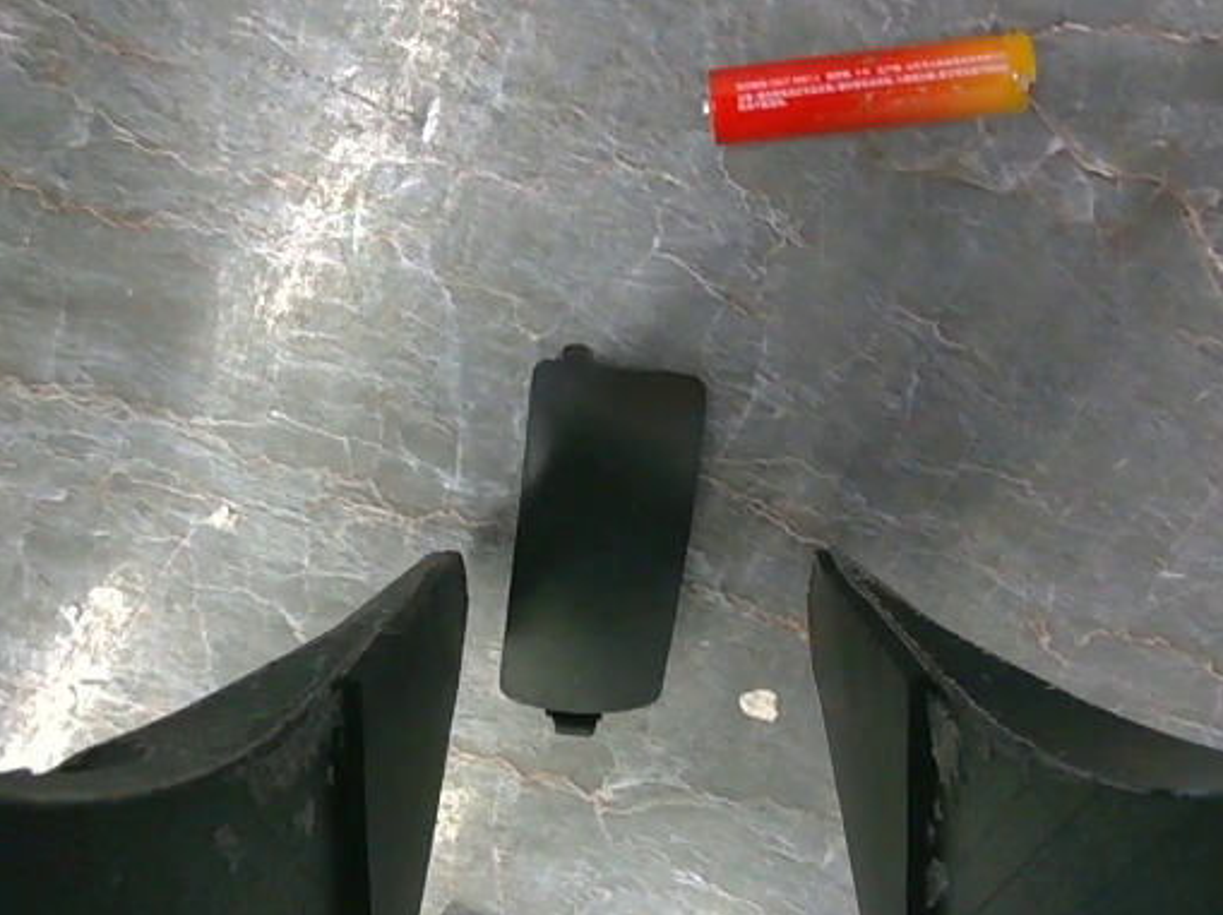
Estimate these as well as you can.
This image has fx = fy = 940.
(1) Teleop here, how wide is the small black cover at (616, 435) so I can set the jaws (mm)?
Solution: 26
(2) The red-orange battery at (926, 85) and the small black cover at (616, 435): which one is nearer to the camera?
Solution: red-orange battery
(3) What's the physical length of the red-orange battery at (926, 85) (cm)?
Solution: 4.3
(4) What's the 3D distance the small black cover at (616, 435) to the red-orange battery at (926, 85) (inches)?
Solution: 2.6
